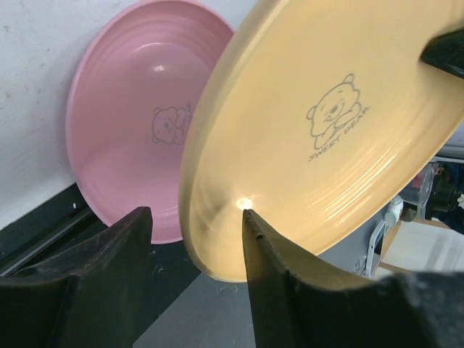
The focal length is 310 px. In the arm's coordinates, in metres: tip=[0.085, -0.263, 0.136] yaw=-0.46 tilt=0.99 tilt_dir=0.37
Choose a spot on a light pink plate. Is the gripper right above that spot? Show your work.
Light pink plate: at (154, 52)
Going straight down, the gripper lands at: (196, 213)
Error right in the picture: about 0.058 m (measured parallel to the ground, though from here the point appears left of the landing spot)
Error up in the picture: about 0.091 m
Picture right, in the arm's axes = (cos(yaw), sin(yaw)) = (cos(-0.46), sin(-0.46)) = (0.896, -0.444)
Picture up, in the arm's axes = (-sin(yaw), cos(yaw)) = (0.444, 0.896)
Move = error right * picture right + error up * picture up = 0.058 * (0.896, -0.444) + 0.091 * (0.444, 0.896) = (0.092, 0.056) m
Goal = tip + move = (0.085, -0.263) + (0.092, 0.056) = (0.177, -0.207) m
Distance to move = sqrt(0.092^2 + 0.056^2) = 0.108 m
Lined up (within 0.02 m)? 0.108 >= 0.02, so no
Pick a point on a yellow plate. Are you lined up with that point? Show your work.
Yellow plate: at (327, 115)
Going straight down, the gripper lands at: (196, 213)
Error right in the picture: about 0.060 m
Error up in the picture: about 0.045 m
Picture right, in the arm's axes = (cos(yaw), sin(yaw)) = (cos(-0.46), sin(-0.46)) = (0.896, -0.444)
Picture up, in the arm's axes = (-sin(yaw), cos(yaw)) = (0.444, 0.896)
Move = error right * picture right + error up * picture up = 0.060 * (0.896, -0.444) + 0.045 * (0.444, 0.896) = (0.074, 0.014) m
Goal = tip + move = (0.085, -0.263) + (0.074, 0.014) = (0.159, -0.249) m
Distance to move = sqrt(0.074^2 + 0.014^2) = 0.075 m
Lined up (within 0.02 m)? 0.075 >= 0.02, so no
